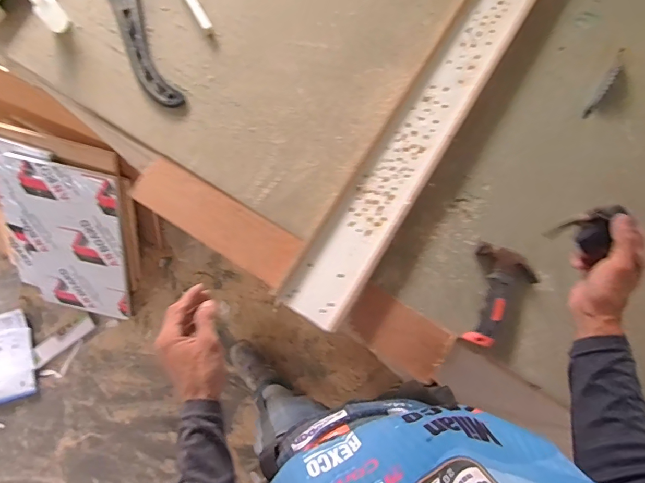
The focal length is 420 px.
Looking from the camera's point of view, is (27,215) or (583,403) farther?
(27,215)

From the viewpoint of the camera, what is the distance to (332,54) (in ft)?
2.400

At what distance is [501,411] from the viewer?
0.810 meters

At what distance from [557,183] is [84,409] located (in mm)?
1461

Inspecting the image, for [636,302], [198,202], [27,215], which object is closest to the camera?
[198,202]

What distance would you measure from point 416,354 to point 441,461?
0.921 ft

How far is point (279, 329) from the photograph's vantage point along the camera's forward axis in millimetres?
1386

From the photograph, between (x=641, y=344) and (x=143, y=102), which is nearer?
(x=143, y=102)

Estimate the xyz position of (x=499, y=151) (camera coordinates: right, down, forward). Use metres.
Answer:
(0.300, -0.154, 0.718)

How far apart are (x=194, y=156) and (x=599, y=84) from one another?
0.705 m

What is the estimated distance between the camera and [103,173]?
109.4 cm

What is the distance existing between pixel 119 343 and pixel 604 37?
4.970ft

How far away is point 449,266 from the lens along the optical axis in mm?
670

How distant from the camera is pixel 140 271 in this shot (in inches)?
54.61

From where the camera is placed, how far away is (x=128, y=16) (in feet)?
2.356

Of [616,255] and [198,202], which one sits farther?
[198,202]

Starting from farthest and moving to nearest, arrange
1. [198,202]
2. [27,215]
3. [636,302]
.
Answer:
[27,215] → [636,302] → [198,202]

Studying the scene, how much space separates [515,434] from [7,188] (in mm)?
1348

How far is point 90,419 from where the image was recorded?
1324 millimetres

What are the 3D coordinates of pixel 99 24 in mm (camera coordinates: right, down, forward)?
(-397, -386, 715)

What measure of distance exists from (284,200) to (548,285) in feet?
1.422

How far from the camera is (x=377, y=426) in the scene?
48.3 cm

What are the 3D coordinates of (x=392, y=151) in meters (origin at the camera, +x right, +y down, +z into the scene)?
(0.115, -0.148, 0.687)
